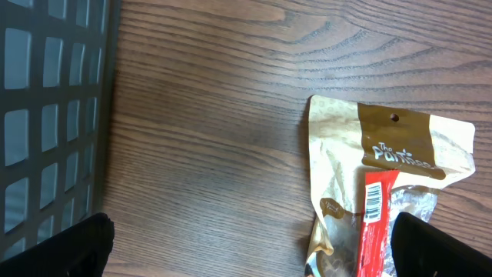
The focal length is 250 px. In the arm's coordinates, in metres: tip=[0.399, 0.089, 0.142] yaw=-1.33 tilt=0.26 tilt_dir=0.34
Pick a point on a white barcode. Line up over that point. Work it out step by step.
White barcode: at (373, 188)
Going straight down, the gripper lands at: (250, 143)
Error right in the image: about 0.100 m
Error up in the image: about -0.025 m
Image right, in the arm's axes = (cos(yaw), sin(yaw)) = (cos(-1.33), sin(-1.33)) = (0.238, -0.971)
Image up, in the arm's axes = (-sin(yaw), cos(yaw)) = (0.971, 0.238)
Move = error right * image right + error up * image up = 0.100 * (0.238, -0.971) + (-0.025) * (0.971, 0.238) = (0.000, -0.103) m
New position = tip + move = (0.399, 0.089) + (0.000, -0.103) = (0.399, -0.014) m
Length of the move = sqrt(0.000^2 + (-0.103)^2) = 0.103 m
Lined up before moving (within 0.02 m)? 0.103 >= 0.02, so no
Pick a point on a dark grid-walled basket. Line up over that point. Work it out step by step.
Dark grid-walled basket: at (57, 31)
Going straight down, the gripper lands at: (250, 143)
Error right in the image: about -0.105 m
Error up in the image: about 0.083 m
Image right, in the arm's axes = (cos(yaw), sin(yaw)) = (cos(-1.33), sin(-1.33)) = (0.238, -0.971)
Image up, in the arm's axes = (-sin(yaw), cos(yaw)) = (0.971, 0.238)
Move = error right * image right + error up * image up = -0.105 * (0.238, -0.971) + 0.083 * (0.971, 0.238) = (0.056, 0.122) m
New position = tip + move = (0.399, 0.089) + (0.056, 0.122) = (0.455, 0.211) m
Length of the move = sqrt(0.056^2 + 0.122^2) = 0.134 m
Lined up before moving (within 0.02 m)? 0.134 >= 0.02, so no
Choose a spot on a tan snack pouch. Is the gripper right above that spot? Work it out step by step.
Tan snack pouch: at (367, 138)
Going straight down, the gripper lands at: (250, 143)
Error right in the image: about 0.101 m
Error up in the image: about 0.012 m
Image right, in the arm's axes = (cos(yaw), sin(yaw)) = (cos(-1.33), sin(-1.33)) = (0.238, -0.971)
Image up, in the arm's axes = (-sin(yaw), cos(yaw)) = (0.971, 0.238)
Move = error right * image right + error up * image up = 0.101 * (0.238, -0.971) + 0.012 * (0.971, 0.238) = (0.036, -0.095) m
New position = tip + move = (0.399, 0.089) + (0.036, -0.095) = (0.435, -0.006) m
Length of the move = sqrt(0.036^2 + (-0.095)^2) = 0.102 m
Lined up (within 0.02 m)? 0.102 >= 0.02, so no
